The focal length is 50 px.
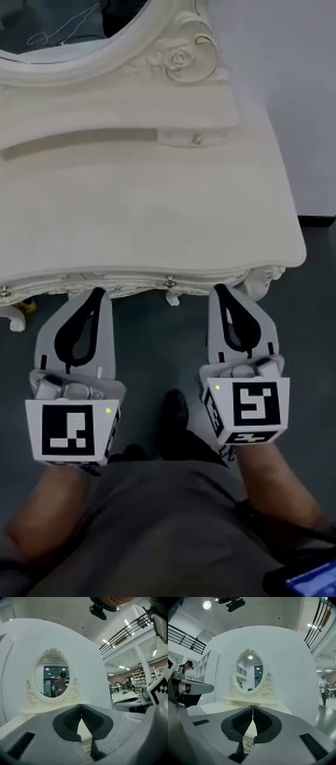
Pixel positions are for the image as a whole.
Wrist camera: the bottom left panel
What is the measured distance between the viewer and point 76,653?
0.75 m

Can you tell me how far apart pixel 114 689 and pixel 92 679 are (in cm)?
600.5

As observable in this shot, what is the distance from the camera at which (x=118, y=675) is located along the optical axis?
5.57 m

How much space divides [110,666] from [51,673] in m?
4.73

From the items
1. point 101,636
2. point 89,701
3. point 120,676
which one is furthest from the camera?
point 120,676

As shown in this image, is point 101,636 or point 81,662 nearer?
point 81,662

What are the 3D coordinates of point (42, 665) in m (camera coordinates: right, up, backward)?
(-0.517, 0.197, -0.494)

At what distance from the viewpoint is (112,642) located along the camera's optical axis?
2790 mm

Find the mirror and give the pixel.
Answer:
(52,677)

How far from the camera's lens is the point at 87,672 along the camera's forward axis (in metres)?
0.78

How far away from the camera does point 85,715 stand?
0.09m

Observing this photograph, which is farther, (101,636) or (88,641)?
(101,636)

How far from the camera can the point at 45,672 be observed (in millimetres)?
504

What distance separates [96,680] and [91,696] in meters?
0.28

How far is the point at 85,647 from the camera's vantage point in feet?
2.94

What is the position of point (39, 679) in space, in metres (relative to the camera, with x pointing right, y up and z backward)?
(-0.522, 0.016, -0.454)

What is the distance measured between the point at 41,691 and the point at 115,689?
6.65m

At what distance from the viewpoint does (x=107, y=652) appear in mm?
2939
